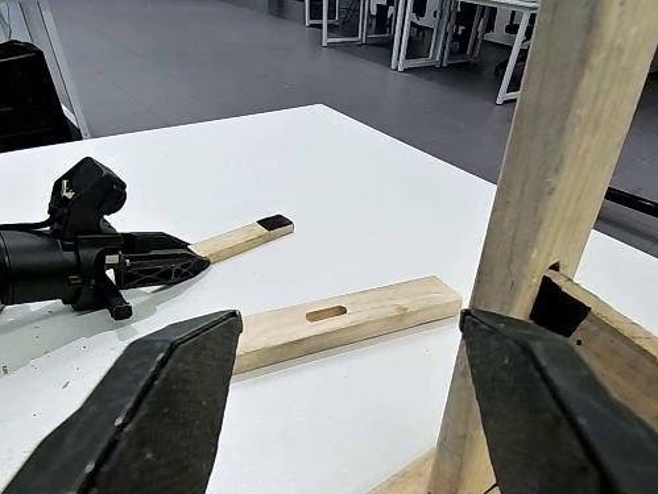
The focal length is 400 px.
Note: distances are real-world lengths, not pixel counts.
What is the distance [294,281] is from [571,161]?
26.7 cm

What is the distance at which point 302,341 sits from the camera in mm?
266

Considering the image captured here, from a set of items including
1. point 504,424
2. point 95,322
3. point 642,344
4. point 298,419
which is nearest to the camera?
point 504,424

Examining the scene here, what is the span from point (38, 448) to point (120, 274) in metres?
0.27

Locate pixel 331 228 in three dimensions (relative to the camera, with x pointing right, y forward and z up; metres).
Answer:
(0.003, 0.422, 0.019)

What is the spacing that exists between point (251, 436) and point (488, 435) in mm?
182

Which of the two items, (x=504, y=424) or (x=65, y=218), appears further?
(x=65, y=218)

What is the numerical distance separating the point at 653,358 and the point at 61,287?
329 mm

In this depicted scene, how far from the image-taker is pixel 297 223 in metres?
0.43

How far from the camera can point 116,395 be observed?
6.1 centimetres

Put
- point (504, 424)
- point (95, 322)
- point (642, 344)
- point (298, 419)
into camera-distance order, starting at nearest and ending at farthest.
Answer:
1. point (504, 424)
2. point (642, 344)
3. point (298, 419)
4. point (95, 322)

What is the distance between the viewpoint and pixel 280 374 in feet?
0.87

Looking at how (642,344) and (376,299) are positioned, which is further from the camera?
(376,299)

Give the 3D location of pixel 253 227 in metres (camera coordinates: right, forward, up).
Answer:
(-0.073, 0.403, 0.018)

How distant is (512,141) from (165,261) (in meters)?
0.28

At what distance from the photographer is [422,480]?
18.7 cm

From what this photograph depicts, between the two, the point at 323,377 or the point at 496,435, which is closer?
the point at 496,435

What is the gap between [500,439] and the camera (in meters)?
0.07

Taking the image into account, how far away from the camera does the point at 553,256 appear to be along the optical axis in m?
0.12

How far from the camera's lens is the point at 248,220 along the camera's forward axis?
433mm

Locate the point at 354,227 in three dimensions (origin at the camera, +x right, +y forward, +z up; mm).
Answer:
(27, 426, 20)

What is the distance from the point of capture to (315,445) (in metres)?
0.22

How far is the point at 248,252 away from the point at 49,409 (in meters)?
0.19
